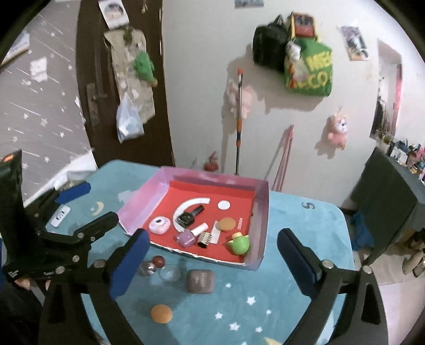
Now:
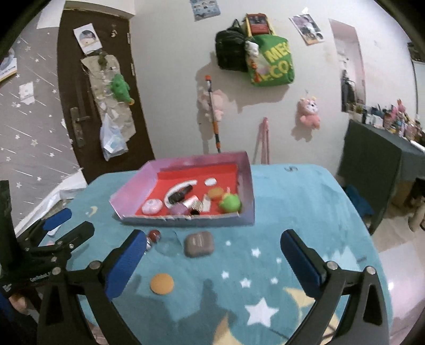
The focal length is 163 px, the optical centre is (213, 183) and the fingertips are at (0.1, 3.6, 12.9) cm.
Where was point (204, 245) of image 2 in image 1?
[205, 286]
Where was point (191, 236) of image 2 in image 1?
[195, 272]
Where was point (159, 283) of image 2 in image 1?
[158, 312]
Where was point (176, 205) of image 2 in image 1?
[184, 231]
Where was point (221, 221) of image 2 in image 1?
[226, 264]
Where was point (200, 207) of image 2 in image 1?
[208, 240]
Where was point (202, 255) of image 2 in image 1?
[201, 293]
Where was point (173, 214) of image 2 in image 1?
[179, 244]
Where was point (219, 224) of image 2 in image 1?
[223, 264]
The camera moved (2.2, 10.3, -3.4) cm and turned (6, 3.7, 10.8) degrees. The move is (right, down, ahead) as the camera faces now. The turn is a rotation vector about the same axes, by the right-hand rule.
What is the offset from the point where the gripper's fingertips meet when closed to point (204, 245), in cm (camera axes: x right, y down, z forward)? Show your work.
Match in image 1: (205, 286)
Lens distortion: too large to triangulate
Estimated depth ≈ 25.9 cm
Right of the camera ≈ -1.5 cm
Down from the camera ≈ 10.3 cm
Offset = (right, down, depth) - fingertips = (-1.5, 10.3, 25.9) - (0.1, 3.6, 12.9) = (-1.6, 6.7, 13.0) cm
Between the fingers? no
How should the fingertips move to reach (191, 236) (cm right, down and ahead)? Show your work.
Match in image 1: (195, 272)
Lens distortion: too large to triangulate
Estimated depth ≈ 27.9 cm
Right of the camera ≈ -3.8 cm
Down from the camera ≈ 9.4 cm
Offset = (right, down, depth) - fingertips = (-3.8, 9.4, 27.9) - (0.1, 3.6, 12.9) = (-3.9, 5.8, 15.0) cm
Between the fingers? no
